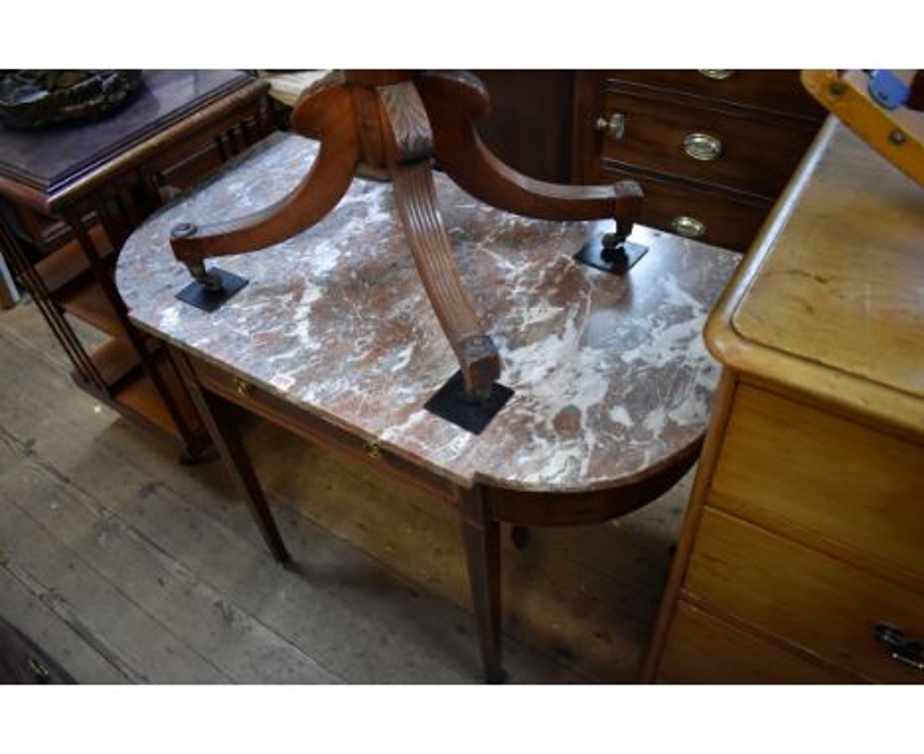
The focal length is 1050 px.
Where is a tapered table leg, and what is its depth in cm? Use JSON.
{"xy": [233, 454], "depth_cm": 198.0}
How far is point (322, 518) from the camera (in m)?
2.403
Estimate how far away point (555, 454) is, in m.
1.487
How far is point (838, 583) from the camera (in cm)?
136.5
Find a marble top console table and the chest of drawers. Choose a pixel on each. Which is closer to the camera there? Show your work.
Marble top console table: at (395, 354), depth ≈ 164.0 cm
Chest of drawers: at (693, 145), depth ≈ 226.7 cm
Comparison: 164.0 < 226.7
Closer: marble top console table
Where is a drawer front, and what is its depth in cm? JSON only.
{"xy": [316, 429], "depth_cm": 168.5}
